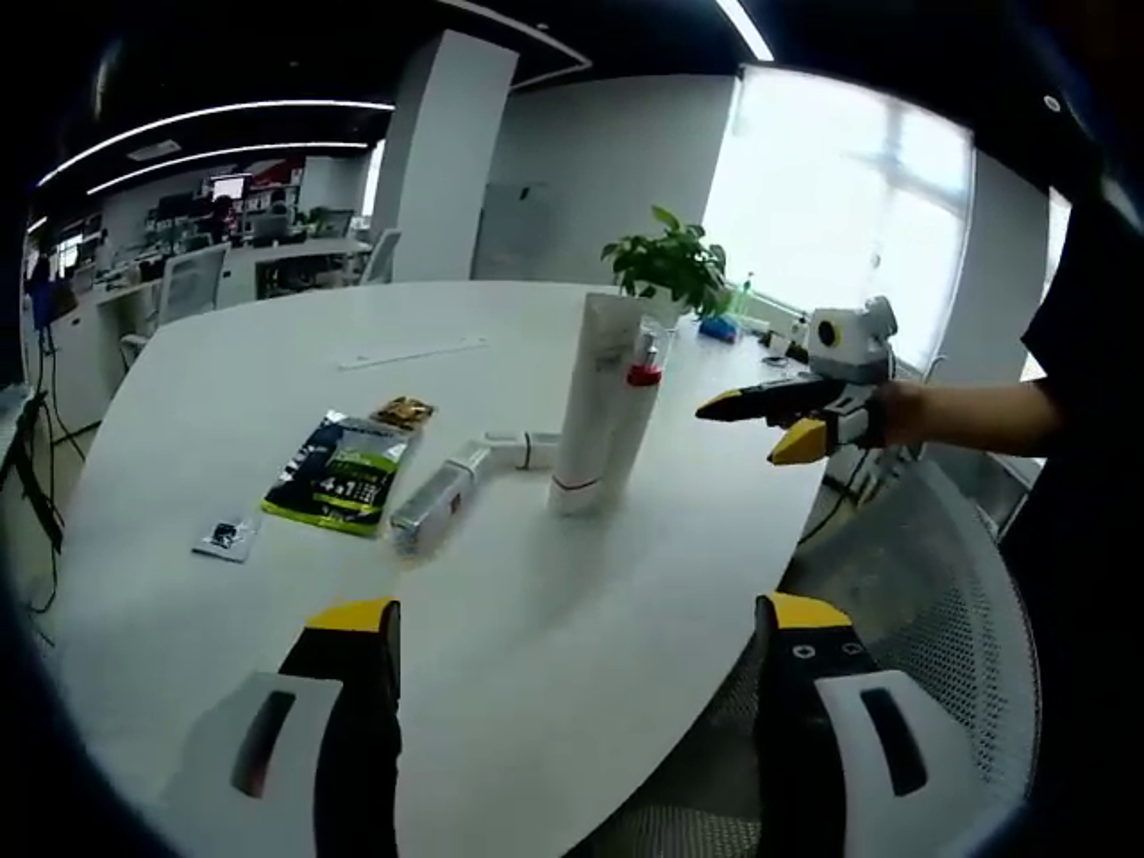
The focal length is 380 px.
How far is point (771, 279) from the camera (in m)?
2.104
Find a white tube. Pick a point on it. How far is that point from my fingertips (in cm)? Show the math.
Where the fingertips would meet: at (571, 573), depth ≈ 12.4 cm
White tube: at (610, 326), depth ≈ 24.6 cm
Forward = object depth - fingertip depth = 24.6 - 12.4 = 12.2 cm
Right of the fingertips ≈ 2.3 cm
Down from the fingertips ≈ -11.9 cm
Distance = √(forward² + right² + down²) = √(12.2² + 2.3² + (-11.9)²) = 17.2 cm
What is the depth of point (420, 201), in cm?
232.8
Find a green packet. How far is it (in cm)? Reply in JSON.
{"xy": [335, 483], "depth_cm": 28.0}
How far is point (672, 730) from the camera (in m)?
0.169
